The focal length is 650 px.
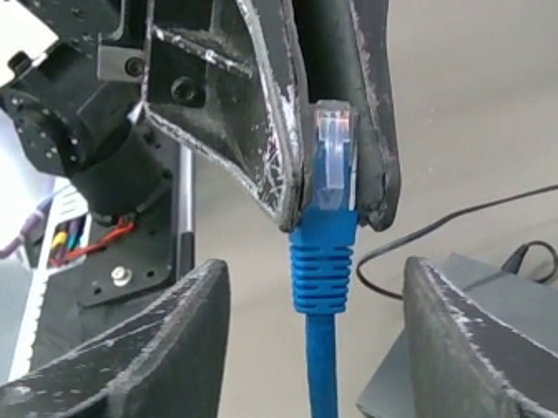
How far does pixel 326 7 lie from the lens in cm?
14.9

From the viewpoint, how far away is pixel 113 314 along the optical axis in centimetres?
45.1

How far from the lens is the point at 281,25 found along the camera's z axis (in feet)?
0.436

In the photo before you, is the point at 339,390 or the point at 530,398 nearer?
the point at 530,398

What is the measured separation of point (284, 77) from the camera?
0.128m

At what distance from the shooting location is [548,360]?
8.7 centimetres

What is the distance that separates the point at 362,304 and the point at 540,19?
0.946 ft

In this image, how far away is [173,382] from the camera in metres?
0.094

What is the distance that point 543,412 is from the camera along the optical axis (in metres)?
0.066

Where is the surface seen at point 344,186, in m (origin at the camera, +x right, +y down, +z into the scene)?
(0.013, -0.004, 0.128)

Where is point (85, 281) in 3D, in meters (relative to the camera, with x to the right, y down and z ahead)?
(-0.136, 0.051, 0.476)

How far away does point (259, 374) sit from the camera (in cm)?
38.1

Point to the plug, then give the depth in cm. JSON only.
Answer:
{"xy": [331, 151], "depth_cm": 12.7}

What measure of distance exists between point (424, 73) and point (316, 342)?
40.9cm

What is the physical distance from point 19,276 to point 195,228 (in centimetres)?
14.7

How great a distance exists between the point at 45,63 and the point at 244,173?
0.984 ft

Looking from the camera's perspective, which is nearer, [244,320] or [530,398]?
[530,398]

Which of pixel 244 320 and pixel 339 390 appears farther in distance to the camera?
pixel 244 320
